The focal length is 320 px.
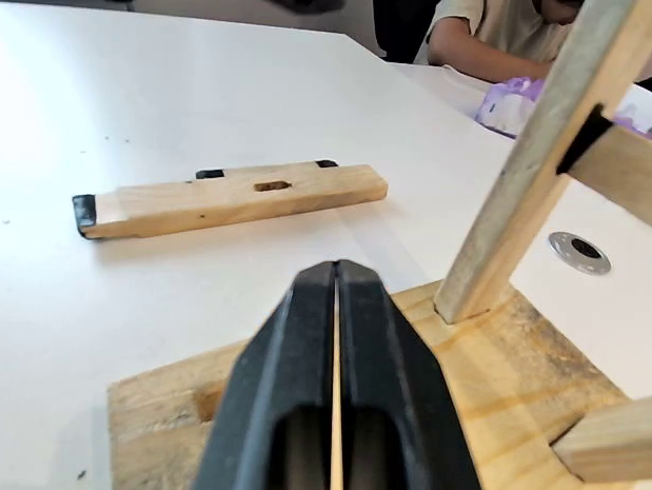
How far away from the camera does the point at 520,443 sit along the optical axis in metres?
0.143

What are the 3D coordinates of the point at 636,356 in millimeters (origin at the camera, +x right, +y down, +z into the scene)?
(222, 80, 222)

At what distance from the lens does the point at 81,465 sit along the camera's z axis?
0.429 ft

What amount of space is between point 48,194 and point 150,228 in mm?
93

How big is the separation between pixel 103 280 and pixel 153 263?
0.094 ft

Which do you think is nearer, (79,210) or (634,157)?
(634,157)

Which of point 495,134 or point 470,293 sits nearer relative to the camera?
point 470,293

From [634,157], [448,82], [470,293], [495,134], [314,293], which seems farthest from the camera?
[448,82]

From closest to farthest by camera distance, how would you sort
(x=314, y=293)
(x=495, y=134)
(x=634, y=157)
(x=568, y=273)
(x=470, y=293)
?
1. (x=314, y=293)
2. (x=634, y=157)
3. (x=470, y=293)
4. (x=568, y=273)
5. (x=495, y=134)

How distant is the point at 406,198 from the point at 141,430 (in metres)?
0.282

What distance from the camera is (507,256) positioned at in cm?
16.8

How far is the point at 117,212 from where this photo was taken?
21.6 centimetres

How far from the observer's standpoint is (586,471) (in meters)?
0.134

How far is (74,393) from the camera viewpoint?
0.492ft

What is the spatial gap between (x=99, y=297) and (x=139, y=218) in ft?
0.187

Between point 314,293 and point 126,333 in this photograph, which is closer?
point 314,293

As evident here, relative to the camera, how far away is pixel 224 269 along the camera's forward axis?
0.717 feet

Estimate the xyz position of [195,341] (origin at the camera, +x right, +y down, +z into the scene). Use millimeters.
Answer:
(-74, 55, 178)

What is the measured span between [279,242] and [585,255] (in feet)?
0.940

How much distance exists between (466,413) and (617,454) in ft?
0.191

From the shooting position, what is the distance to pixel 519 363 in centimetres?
17.4

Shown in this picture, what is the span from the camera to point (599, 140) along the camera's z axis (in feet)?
0.437

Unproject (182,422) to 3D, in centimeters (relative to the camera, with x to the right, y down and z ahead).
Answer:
(-5.6, 7.0, 12.3)
